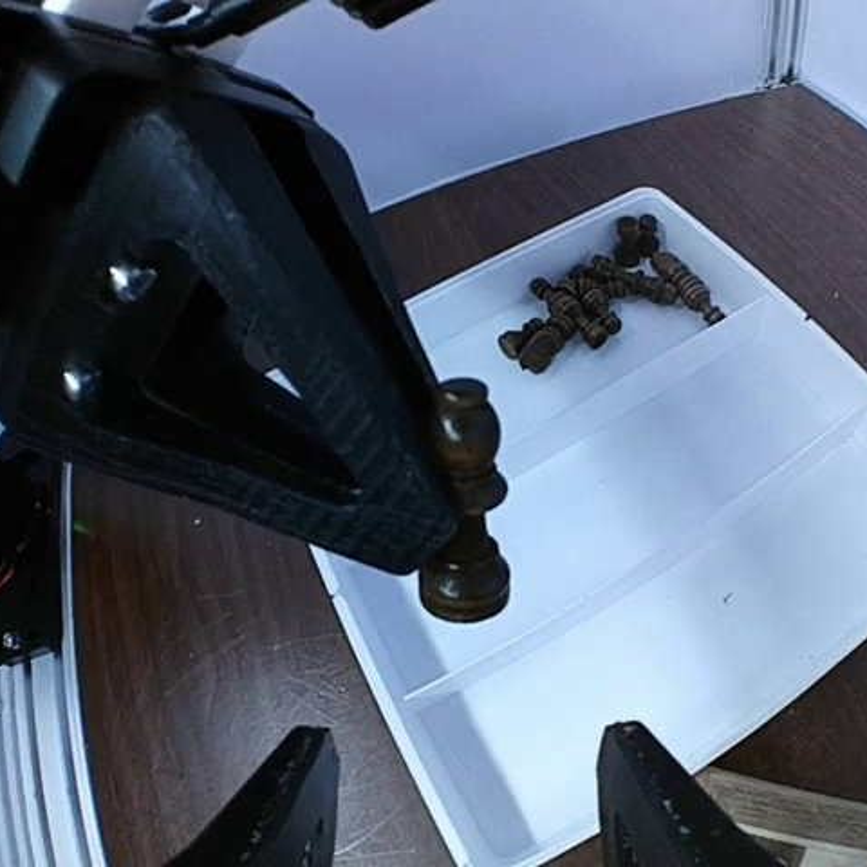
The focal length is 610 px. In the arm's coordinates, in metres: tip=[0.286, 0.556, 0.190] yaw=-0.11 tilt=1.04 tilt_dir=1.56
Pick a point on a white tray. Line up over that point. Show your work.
White tray: pixel (728, 506)
Going straight down, the gripper lands at: (541, 784)
Offset right in the image ≈ 0.096 m
Offset up in the image ≈ 0.113 m
Image right, in the arm's axes = (cos(yaw), sin(yaw)) = (cos(-0.11), sin(-0.11)) = (0.994, -0.110)
Image up, in the arm's axes = (-sin(yaw), cos(yaw)) = (0.110, 0.994)
Move = offset right × image right + offset up × image up = 0.096 × (0.994, -0.110) + 0.113 × (0.110, 0.994) = (0.108, 0.102) m
Target = tip + move = (0.286, 0.556) + (0.108, 0.102) = (0.394, 0.658) m
Length of the move = √(0.108² + 0.102²) = 0.149 m
Lined up before moving (within 0.02 m)? 0.149 ≥ 0.02, so no
